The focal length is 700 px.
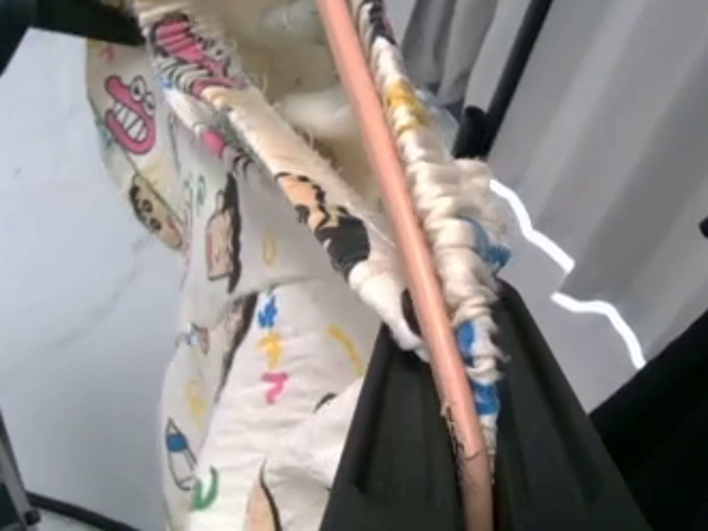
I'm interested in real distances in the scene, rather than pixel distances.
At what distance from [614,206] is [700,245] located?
0.203m

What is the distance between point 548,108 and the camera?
1.671m

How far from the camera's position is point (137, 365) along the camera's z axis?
1326 millimetres

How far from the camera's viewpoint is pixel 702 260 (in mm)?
1380

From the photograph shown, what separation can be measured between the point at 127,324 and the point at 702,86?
1190mm

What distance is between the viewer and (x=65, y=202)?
5.168ft

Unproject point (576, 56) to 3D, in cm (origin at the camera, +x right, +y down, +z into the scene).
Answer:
(50.4, -46.9, 155.4)

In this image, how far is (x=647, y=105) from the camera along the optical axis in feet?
4.554

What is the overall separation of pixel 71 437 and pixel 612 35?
1.315 m

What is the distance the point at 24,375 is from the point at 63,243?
33.3cm

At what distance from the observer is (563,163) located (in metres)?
1.657

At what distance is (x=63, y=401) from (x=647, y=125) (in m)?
1.245

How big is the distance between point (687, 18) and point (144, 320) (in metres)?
1.189

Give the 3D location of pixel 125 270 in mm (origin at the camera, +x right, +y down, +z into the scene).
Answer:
(-475, 13, 1472)

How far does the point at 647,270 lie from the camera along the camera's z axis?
1535 millimetres

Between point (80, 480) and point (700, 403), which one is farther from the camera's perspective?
point (80, 480)

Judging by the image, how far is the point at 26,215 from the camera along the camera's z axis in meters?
1.536

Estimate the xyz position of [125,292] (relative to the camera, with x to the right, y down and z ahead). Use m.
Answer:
(-0.465, 0.056, 1.437)

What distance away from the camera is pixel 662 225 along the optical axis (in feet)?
4.768
